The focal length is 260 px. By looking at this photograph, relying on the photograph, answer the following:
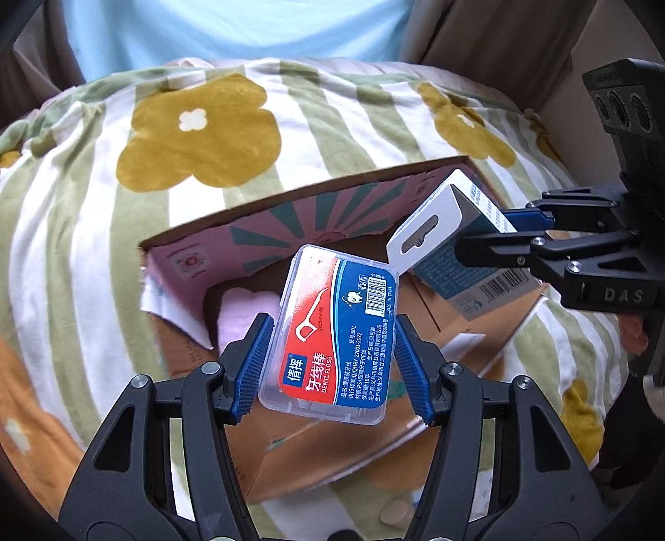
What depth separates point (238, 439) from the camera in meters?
0.134

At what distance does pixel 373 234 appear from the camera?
0.919 feet

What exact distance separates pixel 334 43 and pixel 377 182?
0.788 metres

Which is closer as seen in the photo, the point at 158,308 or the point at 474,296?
the point at 158,308

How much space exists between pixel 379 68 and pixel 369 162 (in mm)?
444

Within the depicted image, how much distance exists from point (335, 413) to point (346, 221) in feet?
0.582

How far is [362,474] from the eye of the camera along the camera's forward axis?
0.181m

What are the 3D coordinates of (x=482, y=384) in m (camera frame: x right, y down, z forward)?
(0.050, 0.043, 0.068)

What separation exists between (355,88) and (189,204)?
387 mm

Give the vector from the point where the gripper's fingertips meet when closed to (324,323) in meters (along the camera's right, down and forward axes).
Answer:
(-0.003, -0.007, -0.028)

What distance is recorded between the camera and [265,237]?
197 millimetres

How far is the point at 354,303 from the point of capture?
0.111m

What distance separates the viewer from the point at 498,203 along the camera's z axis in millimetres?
226

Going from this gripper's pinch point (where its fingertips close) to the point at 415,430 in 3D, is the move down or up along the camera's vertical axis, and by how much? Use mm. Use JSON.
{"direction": "down", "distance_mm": 72}

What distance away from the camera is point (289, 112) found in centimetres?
34.6

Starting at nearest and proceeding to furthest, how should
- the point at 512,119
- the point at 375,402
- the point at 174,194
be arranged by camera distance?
the point at 375,402 < the point at 174,194 < the point at 512,119

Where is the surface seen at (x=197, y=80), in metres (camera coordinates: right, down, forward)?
(-0.242, -0.315, 0.331)

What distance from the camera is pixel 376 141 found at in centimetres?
38.4

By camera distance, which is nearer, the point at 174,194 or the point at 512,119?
the point at 174,194

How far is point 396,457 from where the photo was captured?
0.195 m

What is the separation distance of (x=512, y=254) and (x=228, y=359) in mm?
134

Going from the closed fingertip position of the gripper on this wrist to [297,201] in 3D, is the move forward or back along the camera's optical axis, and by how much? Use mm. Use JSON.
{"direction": "forward", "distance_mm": 49}

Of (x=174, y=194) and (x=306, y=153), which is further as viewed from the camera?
(x=306, y=153)

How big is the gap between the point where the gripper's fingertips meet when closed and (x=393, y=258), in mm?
58

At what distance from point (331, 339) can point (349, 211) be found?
0.475 feet

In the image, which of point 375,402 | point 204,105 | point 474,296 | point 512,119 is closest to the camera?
point 375,402

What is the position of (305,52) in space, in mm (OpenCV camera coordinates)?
(-90, -675, 653)
